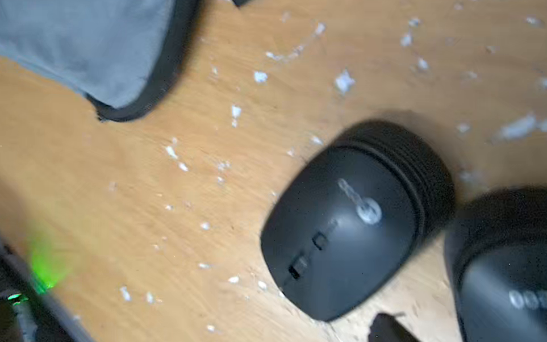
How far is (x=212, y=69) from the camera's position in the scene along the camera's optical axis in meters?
0.244

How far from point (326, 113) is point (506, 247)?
0.299ft

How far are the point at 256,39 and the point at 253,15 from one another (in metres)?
0.015

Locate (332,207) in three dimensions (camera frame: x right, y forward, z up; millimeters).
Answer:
(24, 183, -14)

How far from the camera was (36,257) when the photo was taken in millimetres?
339

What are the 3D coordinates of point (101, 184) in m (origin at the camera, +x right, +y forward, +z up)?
(-0.141, 0.295, -0.011)

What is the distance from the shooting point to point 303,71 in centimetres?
21.8

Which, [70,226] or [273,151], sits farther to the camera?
[70,226]

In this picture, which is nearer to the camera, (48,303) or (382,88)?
(382,88)

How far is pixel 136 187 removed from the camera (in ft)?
0.905

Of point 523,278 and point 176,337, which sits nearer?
point 523,278

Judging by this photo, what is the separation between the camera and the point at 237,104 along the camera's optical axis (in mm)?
237

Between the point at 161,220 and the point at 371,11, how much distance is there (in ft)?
0.586

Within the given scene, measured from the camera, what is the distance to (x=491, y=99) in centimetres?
18.6

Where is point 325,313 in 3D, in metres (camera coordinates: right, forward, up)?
(0.020, 0.192, -0.059)

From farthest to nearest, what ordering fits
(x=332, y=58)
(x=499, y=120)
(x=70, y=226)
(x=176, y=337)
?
1. (x=70, y=226)
2. (x=176, y=337)
3. (x=332, y=58)
4. (x=499, y=120)

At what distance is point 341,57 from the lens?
8.26 inches

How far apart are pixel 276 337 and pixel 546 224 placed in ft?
0.442

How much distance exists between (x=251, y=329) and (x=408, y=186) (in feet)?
0.408

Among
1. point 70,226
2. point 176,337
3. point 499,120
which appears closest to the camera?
point 499,120

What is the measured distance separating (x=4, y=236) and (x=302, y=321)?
330 mm

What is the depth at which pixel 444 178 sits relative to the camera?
0.586 ft

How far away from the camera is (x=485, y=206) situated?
180 mm
